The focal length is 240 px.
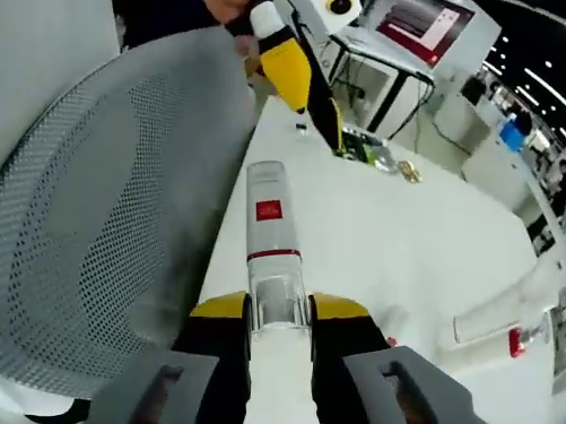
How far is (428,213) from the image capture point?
41.2 centimetres

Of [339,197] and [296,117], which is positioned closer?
[339,197]

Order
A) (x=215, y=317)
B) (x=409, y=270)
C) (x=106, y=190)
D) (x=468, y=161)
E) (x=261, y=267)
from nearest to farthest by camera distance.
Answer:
(x=215, y=317)
(x=261, y=267)
(x=106, y=190)
(x=409, y=270)
(x=468, y=161)

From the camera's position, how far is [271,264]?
4.73 inches

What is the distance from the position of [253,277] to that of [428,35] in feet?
2.250

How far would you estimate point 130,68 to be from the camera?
0.152 meters

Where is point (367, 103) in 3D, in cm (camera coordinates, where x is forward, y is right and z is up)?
(180.0, 73.1, 91.3)

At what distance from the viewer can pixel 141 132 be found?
18.5 cm

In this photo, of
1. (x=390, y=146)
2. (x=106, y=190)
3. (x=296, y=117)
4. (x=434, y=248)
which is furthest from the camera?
(x=390, y=146)

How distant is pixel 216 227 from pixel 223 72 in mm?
216

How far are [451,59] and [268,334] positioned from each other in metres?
4.436

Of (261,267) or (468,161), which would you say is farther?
(468,161)

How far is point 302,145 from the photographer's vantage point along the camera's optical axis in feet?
1.307

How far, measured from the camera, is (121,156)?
0.531 ft

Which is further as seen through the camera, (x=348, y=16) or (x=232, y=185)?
(x=232, y=185)

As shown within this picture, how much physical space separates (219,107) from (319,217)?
0.206 m

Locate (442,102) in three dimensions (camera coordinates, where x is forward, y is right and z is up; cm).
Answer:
(293.9, 260.3, 170.3)

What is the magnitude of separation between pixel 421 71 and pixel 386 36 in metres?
0.252

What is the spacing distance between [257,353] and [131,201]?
18.0cm

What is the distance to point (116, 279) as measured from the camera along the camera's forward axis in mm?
151

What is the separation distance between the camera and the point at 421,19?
415 mm

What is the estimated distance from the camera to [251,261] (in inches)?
4.85

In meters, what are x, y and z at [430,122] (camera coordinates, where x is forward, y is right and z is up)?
(3.034, 2.332, 1.341)
